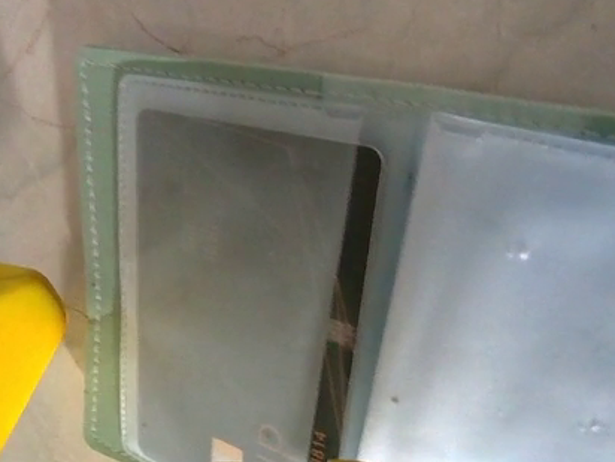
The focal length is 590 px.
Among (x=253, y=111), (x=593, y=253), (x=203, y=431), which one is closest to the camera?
(x=593, y=253)

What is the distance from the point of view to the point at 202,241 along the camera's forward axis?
11.9 cm

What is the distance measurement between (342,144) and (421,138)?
1.3cm

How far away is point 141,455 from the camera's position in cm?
15.1

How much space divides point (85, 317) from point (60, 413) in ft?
0.128

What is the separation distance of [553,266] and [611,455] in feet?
0.103

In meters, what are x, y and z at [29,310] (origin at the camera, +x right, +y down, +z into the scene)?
(-0.061, 0.017, 0.123)

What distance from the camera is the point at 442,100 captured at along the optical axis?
97mm

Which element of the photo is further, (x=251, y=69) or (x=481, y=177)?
(x=251, y=69)

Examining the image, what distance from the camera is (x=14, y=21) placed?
14.5cm

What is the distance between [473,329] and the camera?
9.6 centimetres

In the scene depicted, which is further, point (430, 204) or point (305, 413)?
point (305, 413)

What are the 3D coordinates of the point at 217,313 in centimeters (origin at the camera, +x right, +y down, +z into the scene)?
(-1.9, 1.8, 12.4)

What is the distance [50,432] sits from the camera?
17.8 cm

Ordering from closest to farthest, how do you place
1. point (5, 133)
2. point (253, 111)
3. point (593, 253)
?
point (593, 253) < point (253, 111) < point (5, 133)

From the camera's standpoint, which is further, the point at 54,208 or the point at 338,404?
the point at 54,208

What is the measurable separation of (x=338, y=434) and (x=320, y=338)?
2.0cm

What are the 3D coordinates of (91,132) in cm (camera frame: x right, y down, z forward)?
(-5.2, -2.4, 14.1)

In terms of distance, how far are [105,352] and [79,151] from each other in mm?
54

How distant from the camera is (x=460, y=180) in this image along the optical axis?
9.1cm

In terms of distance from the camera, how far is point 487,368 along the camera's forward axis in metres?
0.096

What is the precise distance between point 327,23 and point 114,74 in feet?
0.178

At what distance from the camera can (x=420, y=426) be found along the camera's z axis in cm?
10.4
